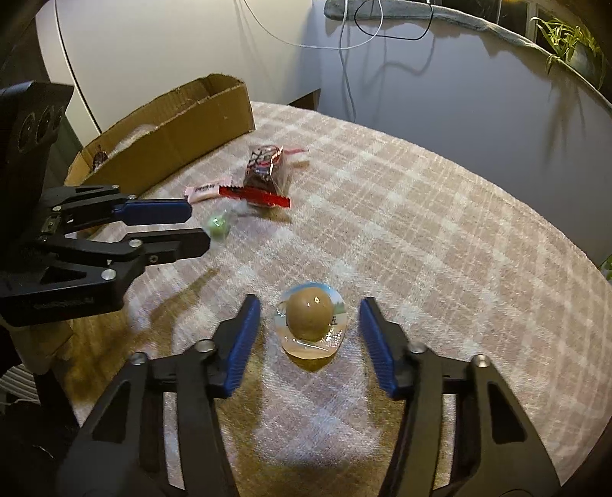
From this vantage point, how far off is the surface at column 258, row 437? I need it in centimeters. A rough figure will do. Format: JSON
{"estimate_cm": 9}

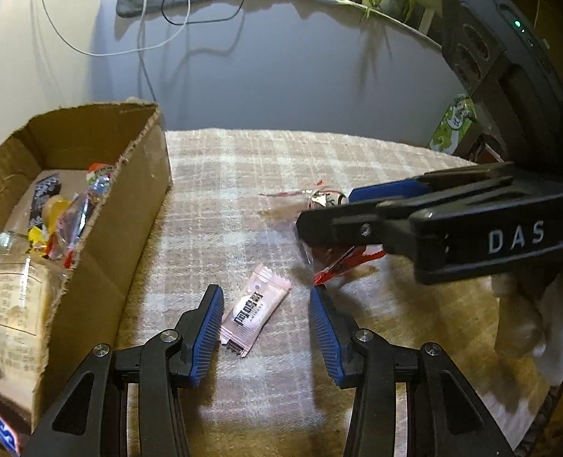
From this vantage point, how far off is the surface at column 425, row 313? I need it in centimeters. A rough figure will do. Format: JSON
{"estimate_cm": 14}

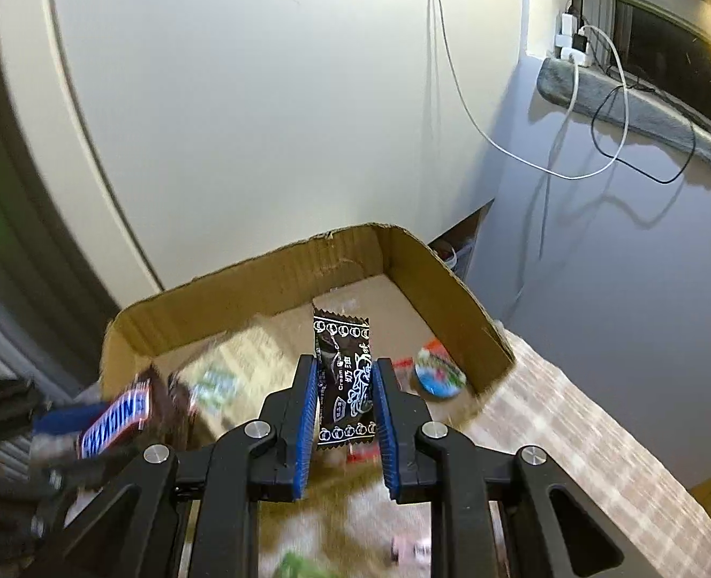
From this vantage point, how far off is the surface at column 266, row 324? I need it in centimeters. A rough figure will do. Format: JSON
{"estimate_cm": 24}

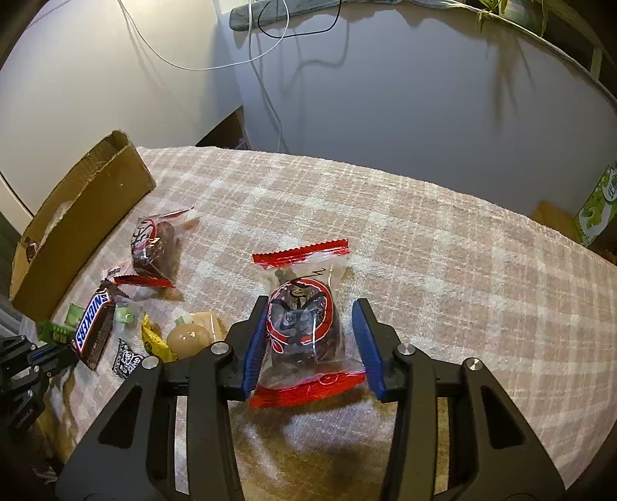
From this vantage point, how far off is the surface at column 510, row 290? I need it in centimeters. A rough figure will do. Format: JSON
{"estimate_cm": 12}

